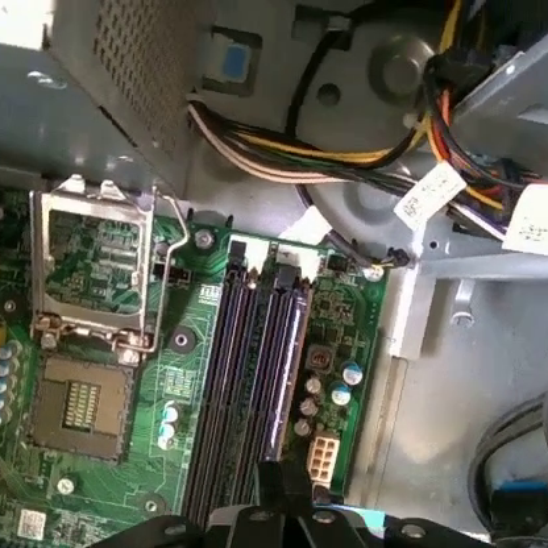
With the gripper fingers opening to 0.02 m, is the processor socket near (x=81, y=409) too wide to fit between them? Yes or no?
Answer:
yes
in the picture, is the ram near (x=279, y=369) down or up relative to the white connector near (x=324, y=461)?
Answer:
up
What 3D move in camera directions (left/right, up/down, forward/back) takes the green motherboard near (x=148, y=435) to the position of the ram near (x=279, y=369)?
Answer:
right: 0.057 m, then up: 0.030 m, then back: 0.010 m
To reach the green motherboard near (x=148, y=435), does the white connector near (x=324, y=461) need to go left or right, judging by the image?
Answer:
left
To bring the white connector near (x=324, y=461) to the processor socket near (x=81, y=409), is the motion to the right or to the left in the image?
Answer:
left
